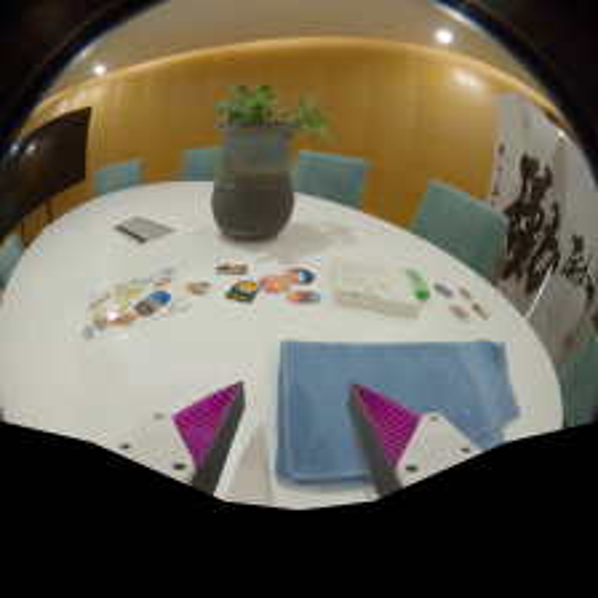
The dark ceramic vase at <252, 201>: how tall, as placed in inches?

10.6

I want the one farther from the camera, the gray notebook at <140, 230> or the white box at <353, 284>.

gray notebook

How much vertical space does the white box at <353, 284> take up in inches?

1.2

